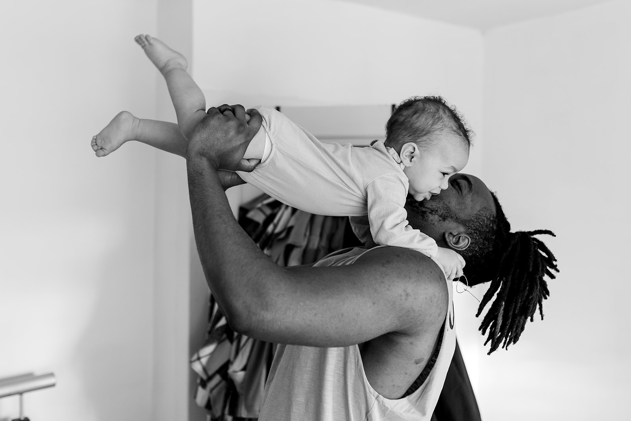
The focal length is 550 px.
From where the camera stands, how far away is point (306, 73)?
2064 mm

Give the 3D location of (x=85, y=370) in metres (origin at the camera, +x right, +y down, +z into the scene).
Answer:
(-0.79, 0.55, 1.89)

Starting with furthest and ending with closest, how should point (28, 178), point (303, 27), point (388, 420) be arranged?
point (303, 27)
point (28, 178)
point (388, 420)

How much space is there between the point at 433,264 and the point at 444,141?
0.28 m

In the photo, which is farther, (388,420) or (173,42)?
(173,42)

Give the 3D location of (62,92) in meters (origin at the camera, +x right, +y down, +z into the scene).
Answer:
(-0.83, -0.39, 1.80)

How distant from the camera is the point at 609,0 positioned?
2.05 metres

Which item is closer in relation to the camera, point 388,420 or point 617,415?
point 388,420

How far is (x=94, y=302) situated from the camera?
1890 mm

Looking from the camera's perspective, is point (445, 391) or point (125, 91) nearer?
point (445, 391)

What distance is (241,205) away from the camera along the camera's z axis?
1938 millimetres

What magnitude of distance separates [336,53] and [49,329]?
143 cm

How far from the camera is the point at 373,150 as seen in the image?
3.33 feet

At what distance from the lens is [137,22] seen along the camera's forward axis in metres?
1.95

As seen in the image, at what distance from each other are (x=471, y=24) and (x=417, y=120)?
1.59 m

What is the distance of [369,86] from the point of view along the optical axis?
222 cm

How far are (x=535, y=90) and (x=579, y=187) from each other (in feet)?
1.47

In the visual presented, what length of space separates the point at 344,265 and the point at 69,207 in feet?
4.35

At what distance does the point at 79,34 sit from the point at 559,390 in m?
2.25

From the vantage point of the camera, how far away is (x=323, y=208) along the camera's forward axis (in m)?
0.97

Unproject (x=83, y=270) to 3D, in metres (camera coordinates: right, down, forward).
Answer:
(-0.79, 0.20, 1.86)

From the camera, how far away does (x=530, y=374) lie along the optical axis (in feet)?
7.63

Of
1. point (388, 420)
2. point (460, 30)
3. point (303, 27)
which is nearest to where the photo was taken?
point (388, 420)
